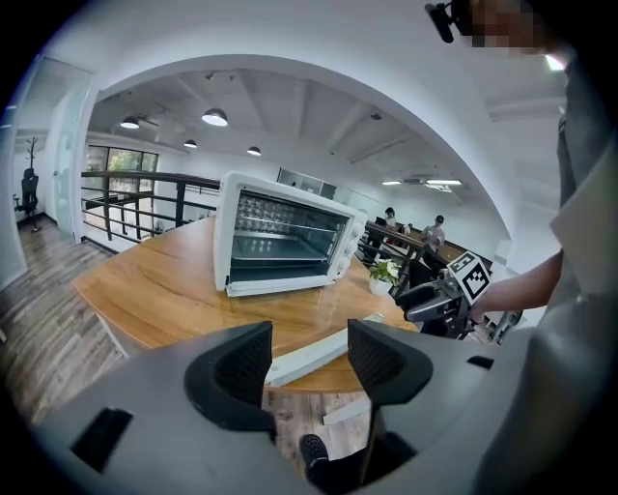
**Going by depth from the camera, is pixel <417, 152> the nearer one relative to the oven @ <280, 242>?
A: No
B: Yes**
A

**Going by depth from the camera, is pixel <390, 272> the nearer one relative to pixel <220, 144>?
A: Yes
B: No**
A

**Going by depth from the camera, is pixel <279, 255> the nearer one relative to pixel <281, 153>?
A: Yes
B: No**
A

**Going by depth from the camera, is pixel <242, 132> the nearer one relative to pixel <263, 352>?
A: No
B: Yes**
A

